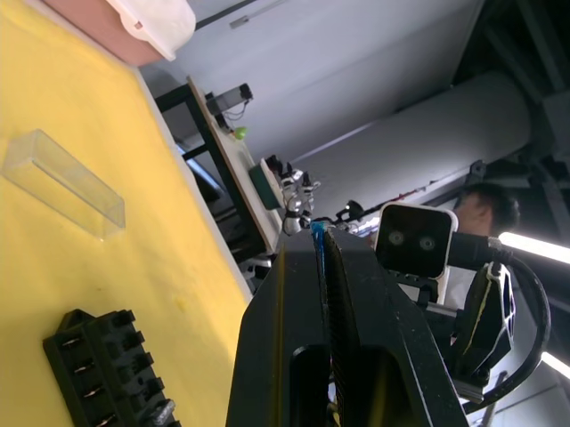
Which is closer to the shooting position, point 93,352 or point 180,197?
point 93,352

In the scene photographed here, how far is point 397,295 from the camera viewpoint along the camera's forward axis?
7.0cm

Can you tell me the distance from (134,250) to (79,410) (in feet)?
0.517

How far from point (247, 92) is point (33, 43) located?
3.578ft

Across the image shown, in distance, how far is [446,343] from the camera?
0.591 feet

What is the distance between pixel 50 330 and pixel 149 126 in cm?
39.4

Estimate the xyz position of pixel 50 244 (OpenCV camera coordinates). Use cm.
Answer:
(-14.9, 2.2, 22.0)

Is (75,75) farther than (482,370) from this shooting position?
Yes

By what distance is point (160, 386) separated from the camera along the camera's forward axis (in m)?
0.206

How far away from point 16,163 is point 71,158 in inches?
1.46

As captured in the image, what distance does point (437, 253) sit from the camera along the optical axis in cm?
20.4

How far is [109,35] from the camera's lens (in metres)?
0.485

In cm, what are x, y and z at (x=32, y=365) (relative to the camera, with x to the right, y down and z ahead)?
(-12.4, 7.7, 17.1)

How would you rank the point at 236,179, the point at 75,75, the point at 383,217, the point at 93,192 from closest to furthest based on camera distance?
1. the point at 383,217
2. the point at 93,192
3. the point at 75,75
4. the point at 236,179

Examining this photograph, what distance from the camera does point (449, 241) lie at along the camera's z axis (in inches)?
7.94

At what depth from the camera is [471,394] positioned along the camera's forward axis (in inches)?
6.79

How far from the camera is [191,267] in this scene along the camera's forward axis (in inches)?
16.99

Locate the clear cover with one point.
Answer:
(63, 182)
